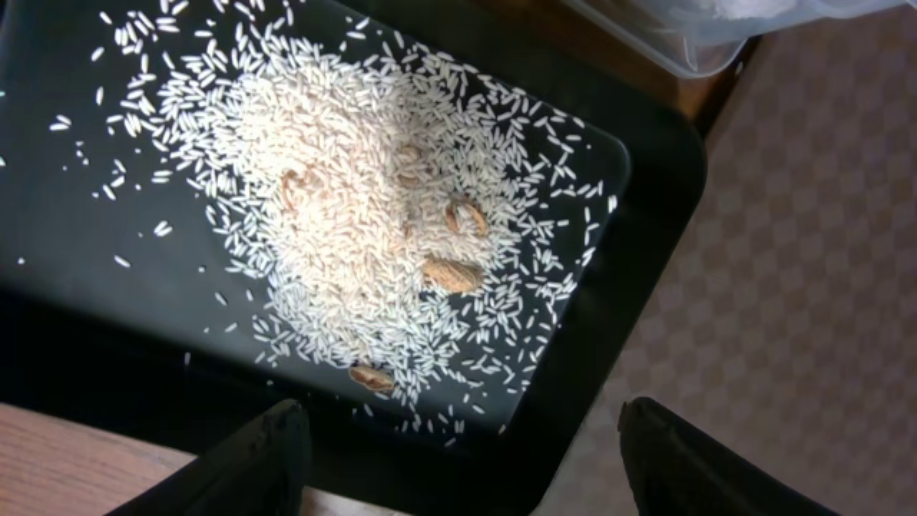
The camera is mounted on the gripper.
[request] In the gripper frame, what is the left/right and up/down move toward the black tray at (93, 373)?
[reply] 14.5 centimeters left and 4.9 centimeters down
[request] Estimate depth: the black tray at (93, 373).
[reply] 18.2 centimeters
